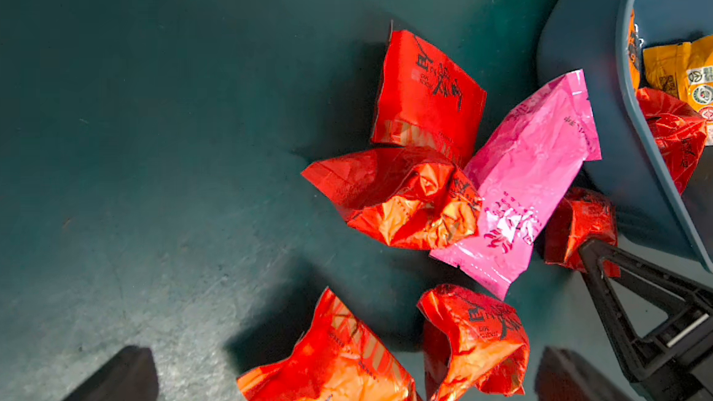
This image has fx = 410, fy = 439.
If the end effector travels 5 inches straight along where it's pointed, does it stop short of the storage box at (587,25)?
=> Yes
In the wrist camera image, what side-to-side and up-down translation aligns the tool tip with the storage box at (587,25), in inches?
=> Right by 5.7 inches, up by 1.4 inches
